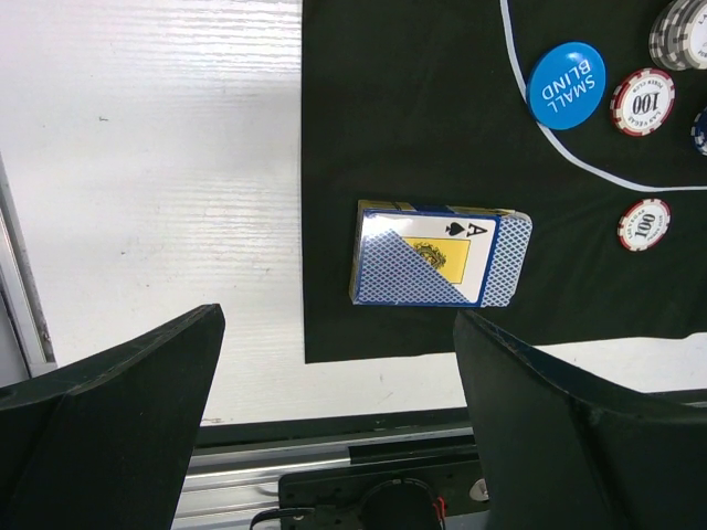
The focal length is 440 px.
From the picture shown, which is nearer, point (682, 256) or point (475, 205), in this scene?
point (475, 205)

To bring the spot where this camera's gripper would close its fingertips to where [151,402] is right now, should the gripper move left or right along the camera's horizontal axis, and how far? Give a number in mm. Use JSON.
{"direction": "left", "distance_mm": 41}

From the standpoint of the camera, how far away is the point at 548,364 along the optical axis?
9.5cm

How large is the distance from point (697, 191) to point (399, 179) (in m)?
0.225

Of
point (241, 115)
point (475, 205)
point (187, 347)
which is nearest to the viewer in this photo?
point (187, 347)

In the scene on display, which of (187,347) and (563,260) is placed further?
(563,260)

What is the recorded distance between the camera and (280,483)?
361 mm

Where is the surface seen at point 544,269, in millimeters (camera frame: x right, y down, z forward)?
(143, 0, 321)

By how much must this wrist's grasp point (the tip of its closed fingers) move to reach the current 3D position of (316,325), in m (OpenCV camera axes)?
(-0.020, 0.022, 0.161)

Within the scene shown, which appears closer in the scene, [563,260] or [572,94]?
[572,94]

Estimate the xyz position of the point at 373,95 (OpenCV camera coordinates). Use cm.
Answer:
(1.3, -10.2, 25.4)

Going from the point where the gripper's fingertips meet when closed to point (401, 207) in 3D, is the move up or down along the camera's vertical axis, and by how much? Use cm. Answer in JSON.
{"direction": "up", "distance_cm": 5.6}

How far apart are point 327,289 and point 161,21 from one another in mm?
182

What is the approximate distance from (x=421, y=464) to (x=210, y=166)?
0.297 meters

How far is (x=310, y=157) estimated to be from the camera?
26.3cm

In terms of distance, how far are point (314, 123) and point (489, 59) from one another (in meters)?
0.111

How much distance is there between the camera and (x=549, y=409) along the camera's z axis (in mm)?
79

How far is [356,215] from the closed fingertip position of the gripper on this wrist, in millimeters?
142

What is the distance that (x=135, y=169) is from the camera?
250 millimetres

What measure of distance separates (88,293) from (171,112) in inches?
5.04

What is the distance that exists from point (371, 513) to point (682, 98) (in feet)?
1.239

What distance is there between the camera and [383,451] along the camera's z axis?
1.243ft

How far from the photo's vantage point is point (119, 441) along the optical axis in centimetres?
8.7

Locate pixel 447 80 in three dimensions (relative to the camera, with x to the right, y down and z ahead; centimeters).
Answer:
(5.7, -11.3, 25.7)

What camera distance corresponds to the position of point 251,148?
0.256m

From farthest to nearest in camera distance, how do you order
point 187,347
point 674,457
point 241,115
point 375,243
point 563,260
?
point 563,260
point 375,243
point 241,115
point 187,347
point 674,457

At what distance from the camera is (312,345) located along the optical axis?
0.317 metres
